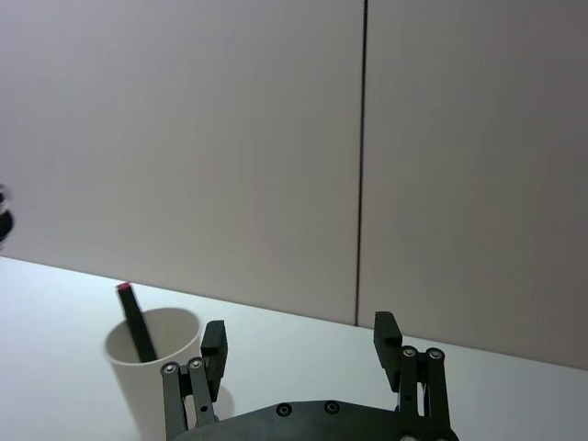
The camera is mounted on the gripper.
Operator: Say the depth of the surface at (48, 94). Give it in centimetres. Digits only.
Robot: 57.8
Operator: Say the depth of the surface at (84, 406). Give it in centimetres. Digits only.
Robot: 42.9
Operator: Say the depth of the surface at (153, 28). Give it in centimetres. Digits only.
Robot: 50.6
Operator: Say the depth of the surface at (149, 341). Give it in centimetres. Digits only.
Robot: 37.4
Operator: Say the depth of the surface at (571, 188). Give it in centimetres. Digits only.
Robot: 43.5
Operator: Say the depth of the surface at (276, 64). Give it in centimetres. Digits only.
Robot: 48.0
